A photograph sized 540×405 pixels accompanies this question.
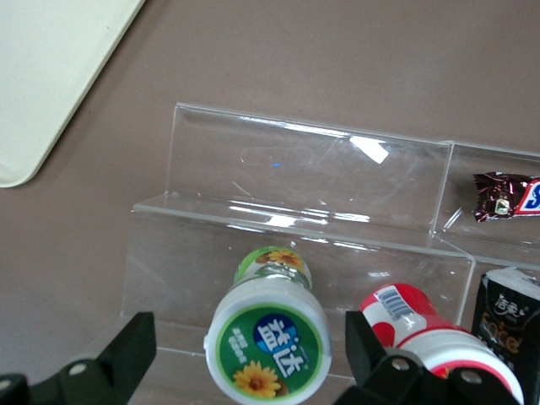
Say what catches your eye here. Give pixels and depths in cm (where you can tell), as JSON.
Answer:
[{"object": "green gum", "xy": [267, 335], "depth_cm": 13.5}, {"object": "red-lidded bottle", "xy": [420, 325], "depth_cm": 16.0}, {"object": "clear stepped rack", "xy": [296, 195]}]

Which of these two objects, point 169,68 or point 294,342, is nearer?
point 294,342

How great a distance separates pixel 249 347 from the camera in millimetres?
136

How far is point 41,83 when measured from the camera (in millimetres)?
294

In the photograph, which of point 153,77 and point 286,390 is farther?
point 153,77

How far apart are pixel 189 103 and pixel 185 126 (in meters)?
0.02

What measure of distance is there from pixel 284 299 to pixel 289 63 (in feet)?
0.74

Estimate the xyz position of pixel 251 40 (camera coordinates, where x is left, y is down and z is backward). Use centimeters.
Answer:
(2.0, -14.4, -28.7)

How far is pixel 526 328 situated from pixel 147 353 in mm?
190

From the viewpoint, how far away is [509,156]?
0.29 m

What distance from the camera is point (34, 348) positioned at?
321 millimetres

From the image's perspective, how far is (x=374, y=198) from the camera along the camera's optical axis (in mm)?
298

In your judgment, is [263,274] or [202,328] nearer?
[263,274]

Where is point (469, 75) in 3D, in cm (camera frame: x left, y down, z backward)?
(-17.4, -11.3, -28.6)

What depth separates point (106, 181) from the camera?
30.3 cm

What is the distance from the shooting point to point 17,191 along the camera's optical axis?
306mm

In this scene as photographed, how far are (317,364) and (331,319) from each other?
178 millimetres

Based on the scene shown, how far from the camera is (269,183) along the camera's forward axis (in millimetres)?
299
